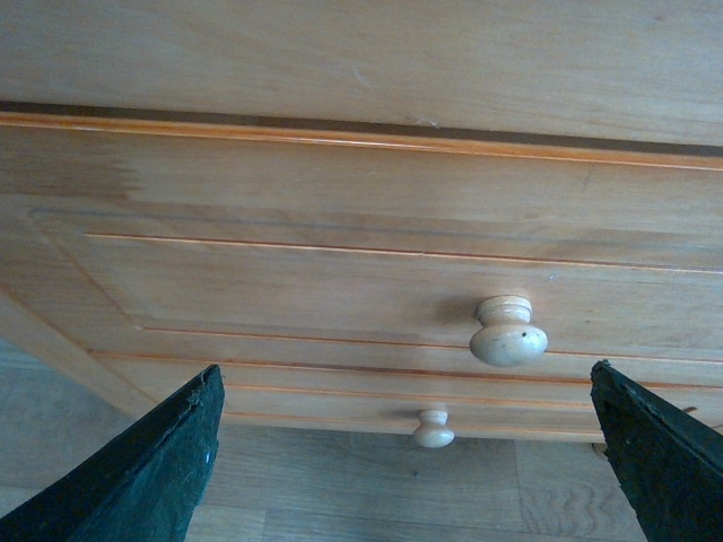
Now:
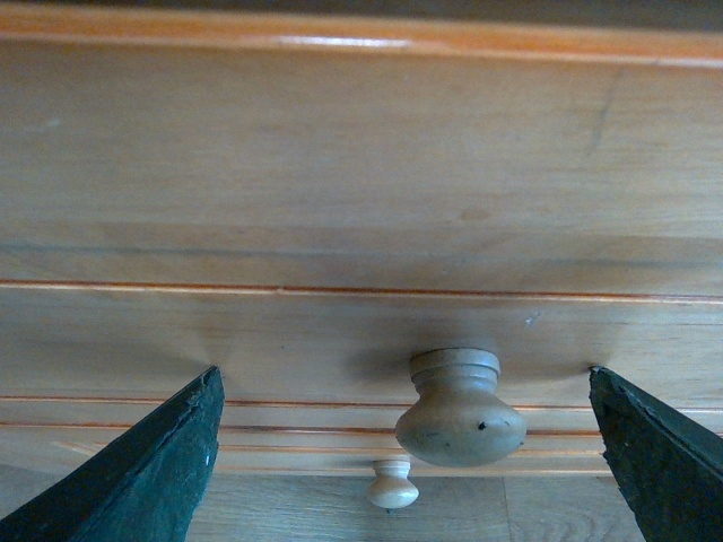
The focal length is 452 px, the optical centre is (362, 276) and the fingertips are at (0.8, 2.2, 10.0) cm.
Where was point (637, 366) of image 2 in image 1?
[616, 314]
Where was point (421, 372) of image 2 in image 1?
[485, 309]
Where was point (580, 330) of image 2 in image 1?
[580, 284]
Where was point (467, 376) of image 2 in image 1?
[513, 311]
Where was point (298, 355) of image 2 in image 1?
[412, 298]
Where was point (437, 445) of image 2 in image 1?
[498, 346]
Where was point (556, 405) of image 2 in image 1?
[564, 351]
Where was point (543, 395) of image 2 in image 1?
[557, 339]
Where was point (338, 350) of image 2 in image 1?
[436, 295]
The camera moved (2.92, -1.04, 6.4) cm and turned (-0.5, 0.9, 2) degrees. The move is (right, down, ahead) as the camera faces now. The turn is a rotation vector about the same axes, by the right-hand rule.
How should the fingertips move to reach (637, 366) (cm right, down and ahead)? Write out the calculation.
In image 1: (616, 314)
Lens distortion: small
With the camera's turn undone = (616, 314) rotated by (0.5, -0.9, -2) degrees = (608, 301)
Disparity in y = 301 − 366 = -65 px
Pixels from centre = 301 − 276 = 25 px
Depth = (focal length × move down − pixels from centre × move ahead) ÷ disparity = (452 × (-1.04) − 25 × 6.4) ÷ (-65) = (-470.08 − 160) ÷ (-65) = -630.08 ÷ (-65) = 9.7 cm
Right of the camera = (x − centre x) × depth ÷ focal length = (637 − 362) × 9.7 ÷ 452 = 5.9 cm
Down from the camera = (y − centre y) × depth ÷ focal length = (366 − 276) × 9.7 ÷ 452 = 1.9 cm
Offset = (right, down, depth) − fingertips = (5.9, 1.9, 9.7) − (0.8, 2.2, 10.0) = (5.1, -0.3, -0.3) cm
Between the fingers? no
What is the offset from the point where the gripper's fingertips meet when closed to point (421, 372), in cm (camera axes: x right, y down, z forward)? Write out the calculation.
In image 1: (485, 309)
Lens distortion: small
With the camera's turn undone = (485, 309) rotated by (0.5, -0.9, -2) degrees = (478, 301)
Disparity in y = 301 − 372 = -71 px
Pixels from centre = 301 − 276 = 25 px
Depth = (focal length × move down − pixels from centre × move ahead) ÷ disparity = (452 × (-1.04) − 25 × 6.4) ÷ (-71) = (-470.08 − 160) ÷ (-71) = -630.08 ÷ (-71) = 8.9 cm
Right of the camera = (x − centre x) × depth ÷ focal length = (421 − 362) × 8.9 ÷ 452 = 1.2 cm
Down from the camera = (y − centre y) × depth ÷ focal length = (372 − 276) × 8.9 ÷ 452 = 1.9 cm
Offset = (right, down, depth) − fingertips = (1.2, 1.9, 8.9) − (0.8, 2.2, 10.0) = (0.4, -0.3, -1.1) cm
Between the fingers? yes
